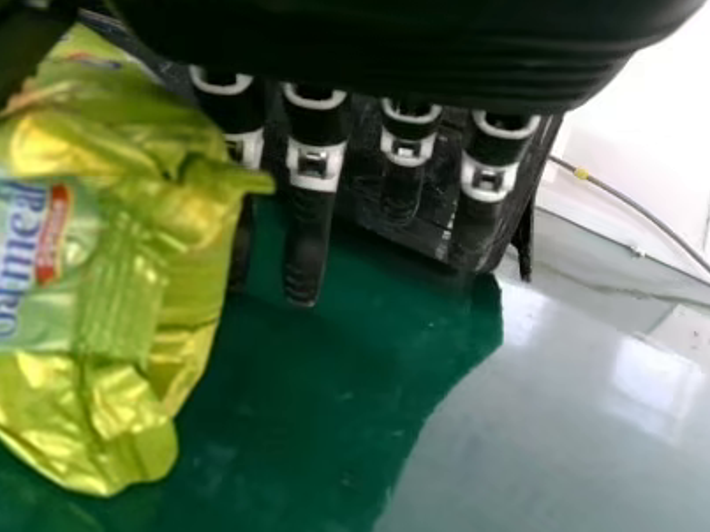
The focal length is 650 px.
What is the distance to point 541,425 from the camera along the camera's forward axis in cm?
17.2

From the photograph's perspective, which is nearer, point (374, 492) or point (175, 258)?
point (175, 258)

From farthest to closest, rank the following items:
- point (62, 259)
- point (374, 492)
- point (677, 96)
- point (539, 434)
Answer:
1. point (677, 96)
2. point (539, 434)
3. point (374, 492)
4. point (62, 259)

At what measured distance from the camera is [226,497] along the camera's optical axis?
0.102 meters

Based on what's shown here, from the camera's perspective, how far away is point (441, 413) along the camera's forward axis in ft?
0.522

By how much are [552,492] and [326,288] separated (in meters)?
0.098

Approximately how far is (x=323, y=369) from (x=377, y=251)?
0.378ft

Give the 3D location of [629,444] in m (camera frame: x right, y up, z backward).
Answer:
(0.082, -0.055, -0.180)

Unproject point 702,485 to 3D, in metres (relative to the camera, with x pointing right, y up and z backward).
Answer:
(0.103, -0.067, -0.170)

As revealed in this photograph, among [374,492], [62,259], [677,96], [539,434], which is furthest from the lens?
[677,96]

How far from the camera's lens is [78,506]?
86mm

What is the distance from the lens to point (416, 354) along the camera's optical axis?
7.38 inches

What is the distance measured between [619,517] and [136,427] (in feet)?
0.374

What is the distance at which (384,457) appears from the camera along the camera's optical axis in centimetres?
13.1

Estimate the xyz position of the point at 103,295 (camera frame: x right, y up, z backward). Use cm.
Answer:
(-3.3, -0.4, -8.2)

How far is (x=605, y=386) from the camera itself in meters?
0.223

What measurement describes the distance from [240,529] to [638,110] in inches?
29.42

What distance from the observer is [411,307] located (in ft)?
0.733

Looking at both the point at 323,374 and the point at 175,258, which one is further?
the point at 323,374

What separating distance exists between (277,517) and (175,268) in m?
0.046

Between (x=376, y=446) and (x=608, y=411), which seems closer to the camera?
(x=376, y=446)

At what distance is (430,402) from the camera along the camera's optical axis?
0.162m

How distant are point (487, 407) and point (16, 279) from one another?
0.129 meters
